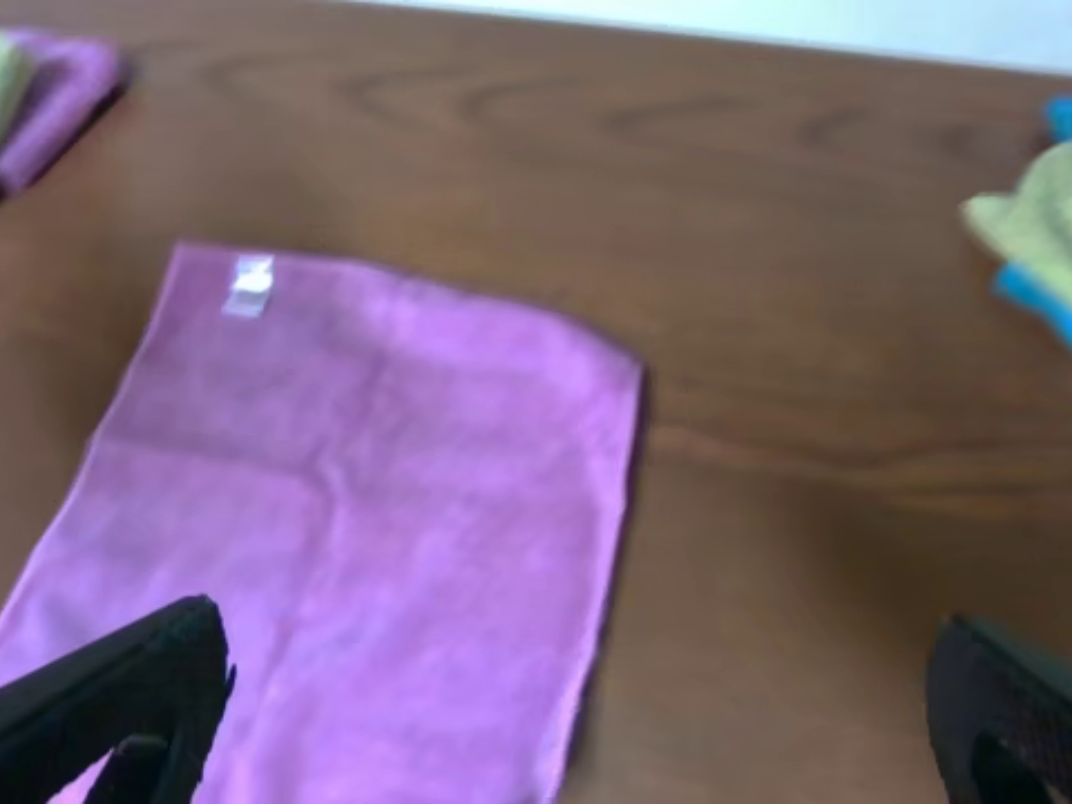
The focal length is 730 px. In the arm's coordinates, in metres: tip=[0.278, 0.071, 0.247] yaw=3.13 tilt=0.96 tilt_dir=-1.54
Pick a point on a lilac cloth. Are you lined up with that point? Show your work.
Lilac cloth: at (351, 472)
Spot straight below the gripper: (607, 775)
Gap right in the picture ≈ -0.133 m
Gap up in the picture ≈ 0.141 m
Picture right, in the arm's axes = (cos(yaw), sin(yaw)) = (cos(3.13), sin(3.13)) = (-1.000, 0.012)
Picture up, in the arm's axes = (-sin(yaw), cos(yaw)) = (-0.012, -1.000)
Move = gap right · picture right + gap up · picture up = -0.133 · (-1.000, 0.012) + 0.141 · (-0.012, -1.000) = (0.131, -0.143) m
New position = tip + move = (0.278, 0.071) + (0.131, -0.143) = (0.409, -0.072) m
Distance to move = √(0.131² + (-0.143)²) = 0.194 m
Lined up (within 0.02 m)? 0.194 ≥ 0.02, so no
